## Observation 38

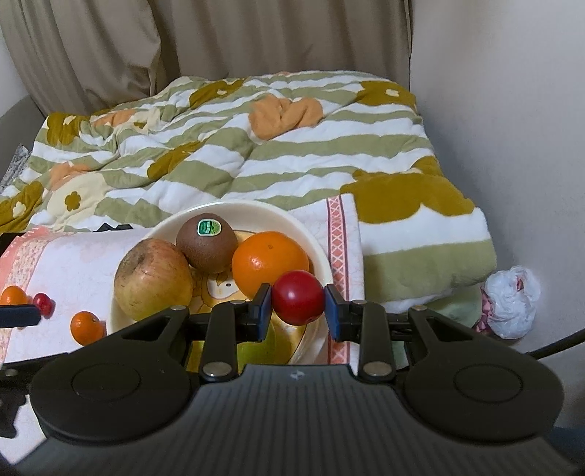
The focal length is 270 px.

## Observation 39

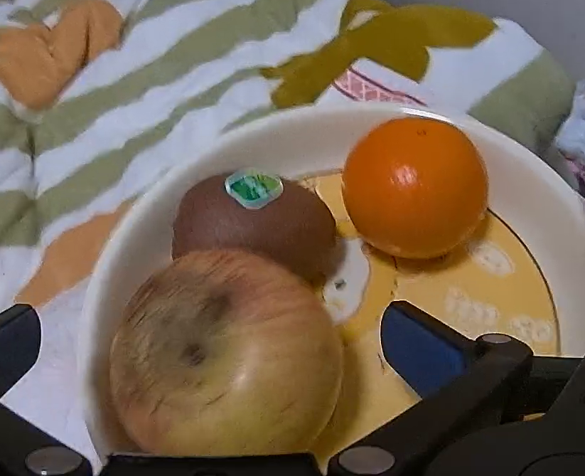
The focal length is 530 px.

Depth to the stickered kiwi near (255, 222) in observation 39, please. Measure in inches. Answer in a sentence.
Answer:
The depth at the stickered kiwi near (255, 222) in observation 39 is 7.5 inches.
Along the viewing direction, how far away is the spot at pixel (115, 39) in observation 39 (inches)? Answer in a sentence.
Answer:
Seen from the camera, the spot at pixel (115, 39) in observation 39 lies at a depth of 27.0 inches.
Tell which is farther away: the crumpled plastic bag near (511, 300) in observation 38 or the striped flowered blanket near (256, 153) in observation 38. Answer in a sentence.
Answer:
Of the crumpled plastic bag near (511, 300) in observation 38 and the striped flowered blanket near (256, 153) in observation 38, the more remote from the camera is the striped flowered blanket.
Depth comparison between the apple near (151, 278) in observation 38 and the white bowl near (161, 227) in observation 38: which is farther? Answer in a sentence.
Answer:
Of the apple near (151, 278) in observation 38 and the white bowl near (161, 227) in observation 38, the more remote from the camera is the white bowl.
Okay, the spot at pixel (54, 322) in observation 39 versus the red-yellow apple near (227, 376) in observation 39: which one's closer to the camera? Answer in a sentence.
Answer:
Looking at the spot at pixel (54, 322) in observation 39 and the red-yellow apple near (227, 376) in observation 39, what sits nearer the lens is the red-yellow apple near (227, 376) in observation 39.
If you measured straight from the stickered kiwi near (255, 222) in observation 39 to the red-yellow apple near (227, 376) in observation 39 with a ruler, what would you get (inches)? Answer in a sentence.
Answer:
The stickered kiwi near (255, 222) in observation 39 and the red-yellow apple near (227, 376) in observation 39 are 2.7 inches apart.
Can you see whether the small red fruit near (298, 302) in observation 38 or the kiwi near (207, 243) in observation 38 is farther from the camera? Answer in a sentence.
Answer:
Between the small red fruit near (298, 302) in observation 38 and the kiwi near (207, 243) in observation 38, the greater distance from the camera belongs to the kiwi.
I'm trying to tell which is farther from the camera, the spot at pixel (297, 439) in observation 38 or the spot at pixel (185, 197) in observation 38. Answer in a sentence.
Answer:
From the camera's viewpoint, the farther of the spot at pixel (297, 439) in observation 38 and the spot at pixel (185, 197) in observation 38 is the spot at pixel (185, 197) in observation 38.
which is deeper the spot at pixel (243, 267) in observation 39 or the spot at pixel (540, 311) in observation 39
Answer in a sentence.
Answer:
Of the spot at pixel (243, 267) in observation 39 and the spot at pixel (540, 311) in observation 39, the more distant from the viewpoint is the spot at pixel (540, 311) in observation 39.
